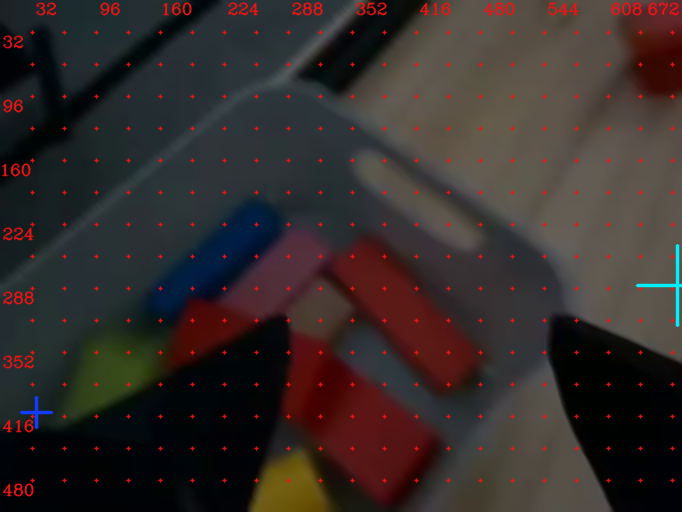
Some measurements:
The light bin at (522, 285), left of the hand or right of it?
Right.

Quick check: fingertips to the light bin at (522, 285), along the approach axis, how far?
Approx. 4.8 cm.

